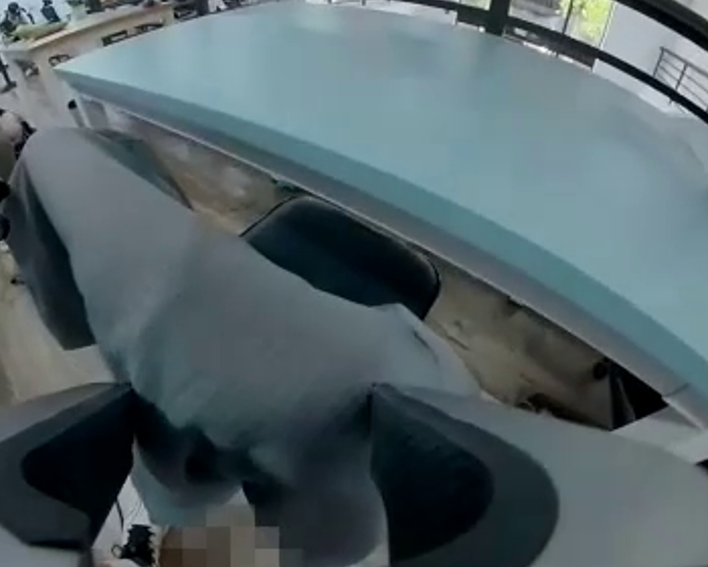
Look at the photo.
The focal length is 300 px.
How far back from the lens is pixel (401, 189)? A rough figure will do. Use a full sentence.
The range from the camera to pixel (401, 189) is 232 millimeters.
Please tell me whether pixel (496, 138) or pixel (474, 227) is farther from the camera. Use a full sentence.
For pixel (496, 138) versus pixel (474, 227), the deeper object is pixel (496, 138).
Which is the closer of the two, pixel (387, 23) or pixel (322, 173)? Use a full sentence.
Checking pixel (387, 23) against pixel (322, 173), the one with less depth is pixel (322, 173).
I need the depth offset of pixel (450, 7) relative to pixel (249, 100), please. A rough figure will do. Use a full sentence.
Along the optical axis, pixel (450, 7) lies beyond pixel (249, 100) by 507 millimeters.
